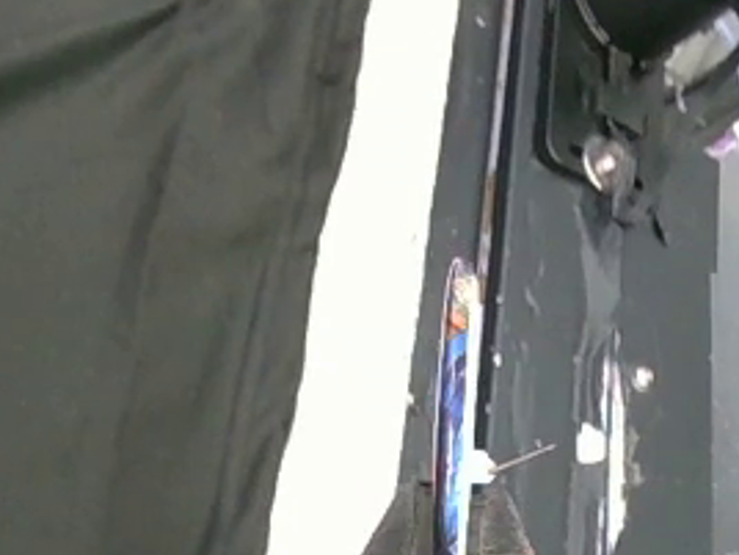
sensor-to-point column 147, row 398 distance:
0.338 m
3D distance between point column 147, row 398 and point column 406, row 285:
0.114 m
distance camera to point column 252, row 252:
0.375 m
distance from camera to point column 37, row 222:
0.340 m
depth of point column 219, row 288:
0.364 m
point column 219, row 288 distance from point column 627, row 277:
0.199 m
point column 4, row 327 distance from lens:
0.323 m
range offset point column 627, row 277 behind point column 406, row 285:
0.067 m
